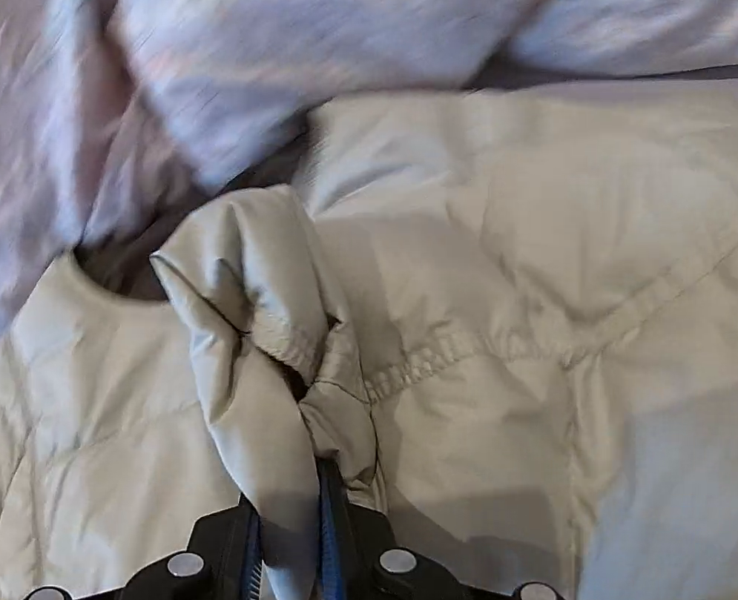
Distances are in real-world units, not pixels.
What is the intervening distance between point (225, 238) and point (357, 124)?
0.14 metres

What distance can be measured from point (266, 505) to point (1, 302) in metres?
0.35

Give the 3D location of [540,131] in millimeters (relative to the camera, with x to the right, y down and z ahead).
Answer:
(80, -77, 189)

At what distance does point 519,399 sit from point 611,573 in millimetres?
66

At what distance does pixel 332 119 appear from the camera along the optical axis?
0.23 m

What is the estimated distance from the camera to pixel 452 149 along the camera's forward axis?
0.647 ft

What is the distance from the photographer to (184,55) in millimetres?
209

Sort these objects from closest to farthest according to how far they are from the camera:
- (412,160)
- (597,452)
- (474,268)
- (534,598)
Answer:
(534,598) < (597,452) < (474,268) < (412,160)

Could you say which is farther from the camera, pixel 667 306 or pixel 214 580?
pixel 667 306

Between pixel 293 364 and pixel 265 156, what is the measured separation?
19.0 cm

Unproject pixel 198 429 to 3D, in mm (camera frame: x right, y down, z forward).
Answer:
(-79, 60, 197)

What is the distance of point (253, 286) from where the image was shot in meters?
0.11

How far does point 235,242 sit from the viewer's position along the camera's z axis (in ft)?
0.36

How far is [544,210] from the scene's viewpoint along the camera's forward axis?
170 mm

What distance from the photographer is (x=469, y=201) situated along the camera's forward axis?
0.18 meters

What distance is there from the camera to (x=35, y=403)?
0.24 meters

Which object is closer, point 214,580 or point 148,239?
point 214,580

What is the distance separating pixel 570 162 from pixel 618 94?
79 millimetres

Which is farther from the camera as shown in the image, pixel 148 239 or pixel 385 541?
pixel 148 239

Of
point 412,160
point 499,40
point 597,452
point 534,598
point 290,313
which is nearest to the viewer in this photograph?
point 534,598

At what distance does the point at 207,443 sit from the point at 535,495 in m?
0.14

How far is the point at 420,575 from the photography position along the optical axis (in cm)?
6.8

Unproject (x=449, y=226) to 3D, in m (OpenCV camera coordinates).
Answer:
(0.032, -0.029, 0.177)
